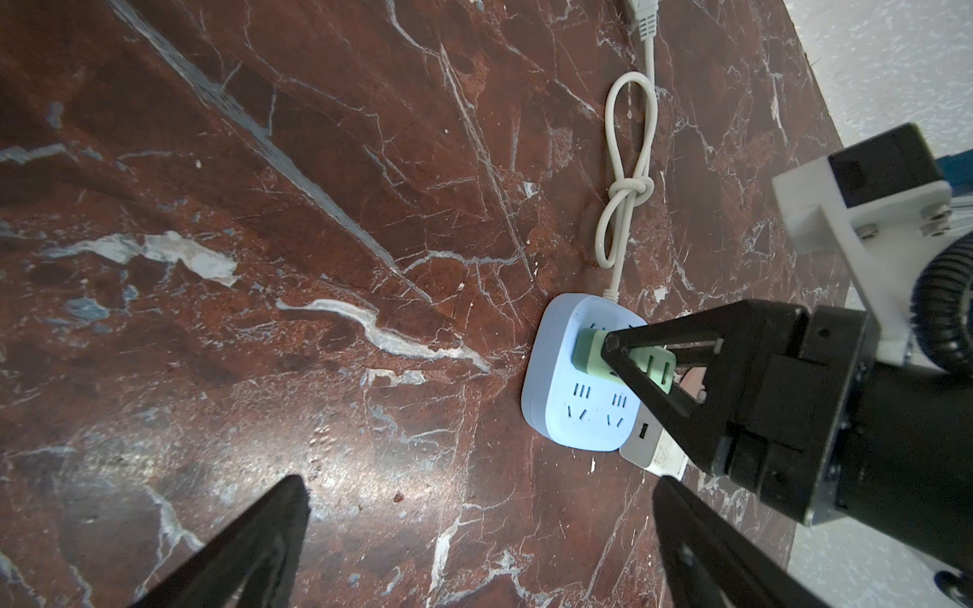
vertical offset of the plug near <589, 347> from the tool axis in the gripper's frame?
Down 0.028m
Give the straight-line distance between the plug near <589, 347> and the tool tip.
0.133m
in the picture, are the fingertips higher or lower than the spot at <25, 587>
Higher
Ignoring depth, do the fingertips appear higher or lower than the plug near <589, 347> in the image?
Lower
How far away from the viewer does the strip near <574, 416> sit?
0.226m
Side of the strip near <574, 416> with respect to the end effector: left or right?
Right
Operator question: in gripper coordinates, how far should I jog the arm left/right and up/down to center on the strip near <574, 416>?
Right 0.062m, down 0.076m
